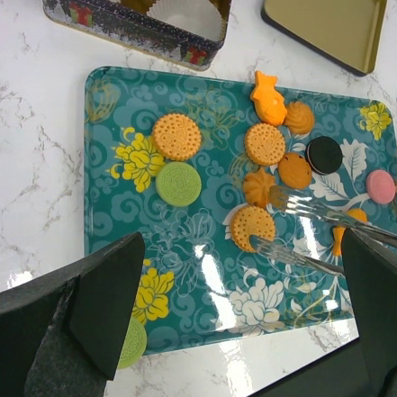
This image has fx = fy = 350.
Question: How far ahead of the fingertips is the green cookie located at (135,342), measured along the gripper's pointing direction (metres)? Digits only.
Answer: 0.012

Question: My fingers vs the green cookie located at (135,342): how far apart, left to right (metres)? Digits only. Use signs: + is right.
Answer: -0.090

